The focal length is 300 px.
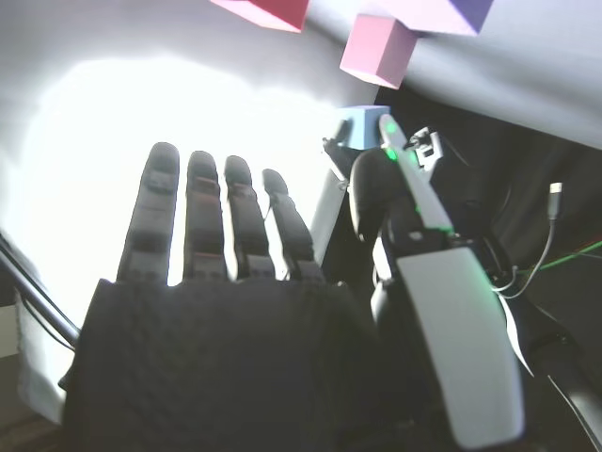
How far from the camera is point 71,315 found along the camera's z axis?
46.4cm

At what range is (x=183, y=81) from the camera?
43.5cm

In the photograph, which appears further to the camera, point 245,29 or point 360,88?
point 360,88

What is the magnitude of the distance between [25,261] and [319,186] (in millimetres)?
613

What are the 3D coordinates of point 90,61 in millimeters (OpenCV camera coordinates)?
(-255, -218, 343)

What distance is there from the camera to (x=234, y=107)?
0.516 m

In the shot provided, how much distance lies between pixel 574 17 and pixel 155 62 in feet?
1.481

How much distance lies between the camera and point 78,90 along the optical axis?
34.7 cm

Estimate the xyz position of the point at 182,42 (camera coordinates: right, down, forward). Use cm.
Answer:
(-16.8, -28.0, 40.7)

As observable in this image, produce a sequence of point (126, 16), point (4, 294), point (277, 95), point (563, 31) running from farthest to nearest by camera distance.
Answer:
point (4, 294), point (277, 95), point (126, 16), point (563, 31)

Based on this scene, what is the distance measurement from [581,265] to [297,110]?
0.842m

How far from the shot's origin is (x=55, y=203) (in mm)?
386

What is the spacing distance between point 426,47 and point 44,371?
0.801 m

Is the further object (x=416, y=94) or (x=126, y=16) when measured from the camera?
(x=416, y=94)

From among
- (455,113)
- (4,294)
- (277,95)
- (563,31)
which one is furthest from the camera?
(4,294)

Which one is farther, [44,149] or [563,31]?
[44,149]

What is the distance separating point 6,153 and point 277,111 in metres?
0.424

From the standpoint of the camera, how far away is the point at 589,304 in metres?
0.765

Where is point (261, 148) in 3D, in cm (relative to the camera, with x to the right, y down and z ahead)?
(-8.3, -18.9, 60.0)

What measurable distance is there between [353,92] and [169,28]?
0.450m

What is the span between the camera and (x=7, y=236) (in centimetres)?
36.3

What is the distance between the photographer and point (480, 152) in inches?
34.10

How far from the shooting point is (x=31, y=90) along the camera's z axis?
1.028ft
